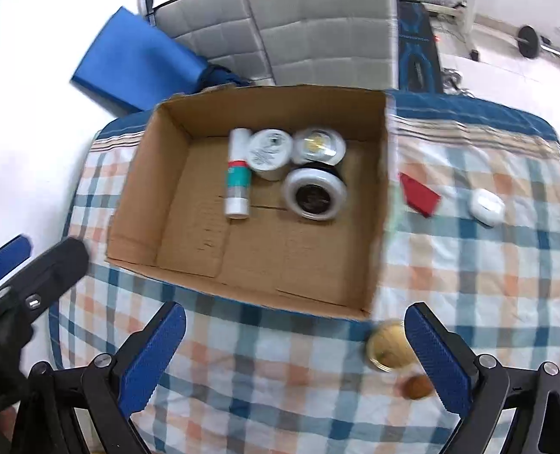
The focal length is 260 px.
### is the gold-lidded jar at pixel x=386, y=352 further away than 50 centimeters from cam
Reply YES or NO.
NO

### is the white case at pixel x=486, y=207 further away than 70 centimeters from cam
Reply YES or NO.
NO

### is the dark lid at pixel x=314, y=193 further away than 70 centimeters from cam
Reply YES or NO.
NO

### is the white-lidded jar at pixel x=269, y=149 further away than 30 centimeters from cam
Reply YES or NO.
YES

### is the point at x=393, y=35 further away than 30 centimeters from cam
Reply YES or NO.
YES

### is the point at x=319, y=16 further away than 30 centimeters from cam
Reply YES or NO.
YES

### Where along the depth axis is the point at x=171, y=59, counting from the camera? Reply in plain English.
From where the picture was taken, the point at x=171, y=59 is about 71 centimeters away.

